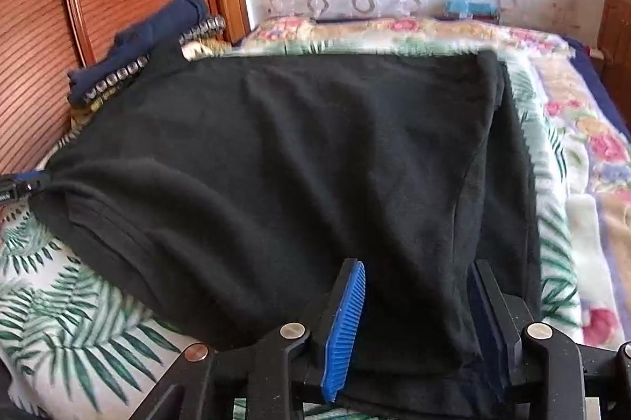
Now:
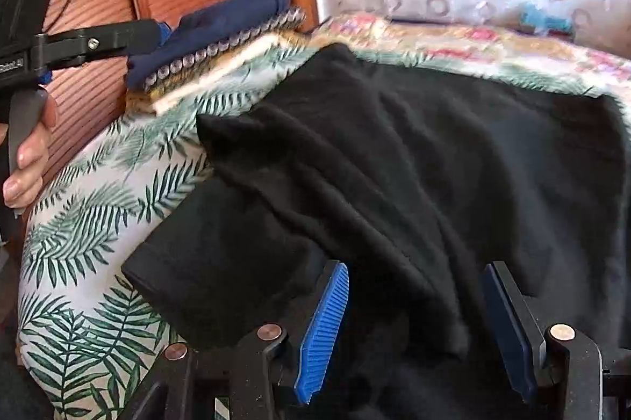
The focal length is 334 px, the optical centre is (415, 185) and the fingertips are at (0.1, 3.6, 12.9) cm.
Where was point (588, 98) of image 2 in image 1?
[470, 55]
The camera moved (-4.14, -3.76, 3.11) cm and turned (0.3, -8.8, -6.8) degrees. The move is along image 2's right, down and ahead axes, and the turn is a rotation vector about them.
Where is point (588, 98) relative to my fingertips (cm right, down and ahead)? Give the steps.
Match in image 1: (470, 55)
Lens distortion: too large to triangulate
Estimated depth ≈ 27.2 cm
Right of the camera ≈ 16.0 cm
Down from the camera ≈ -8.1 cm
From the fingertips = (right, down, depth) − fingertips = (16.0, -8.1, 27.2) − (0.1, 3.6, 12.9) = (15.9, -11.7, 14.3) cm
Would closing now pinch that exact spot? no
